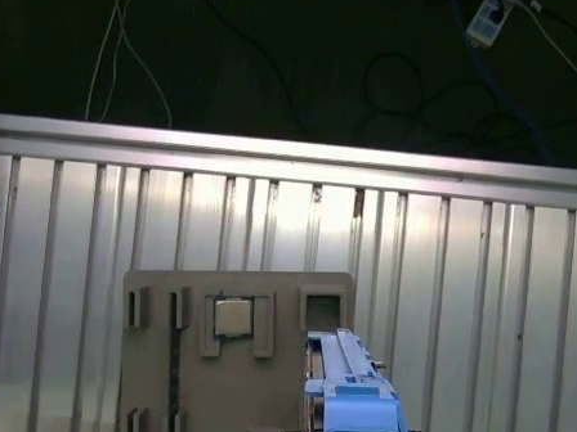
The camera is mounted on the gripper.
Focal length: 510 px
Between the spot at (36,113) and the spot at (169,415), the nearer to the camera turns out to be the spot at (169,415).
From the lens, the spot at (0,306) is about 47.8 cm away.
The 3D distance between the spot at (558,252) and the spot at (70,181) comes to 46.0 cm.
